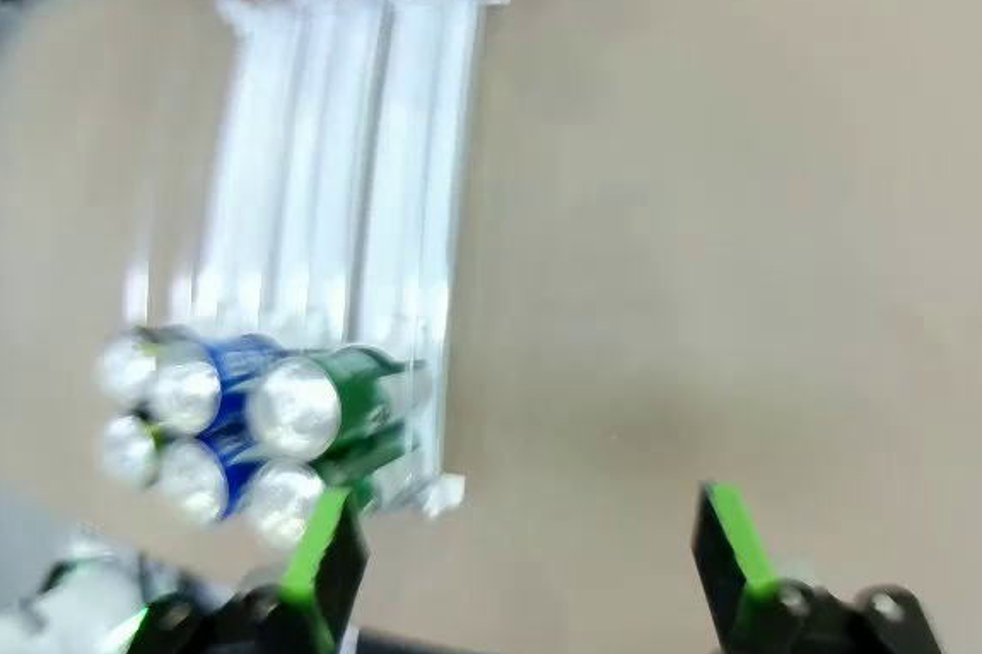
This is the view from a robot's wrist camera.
Would you say the green can near x=323, y=400 is wider than 5in?
a. Yes
b. No
=> b
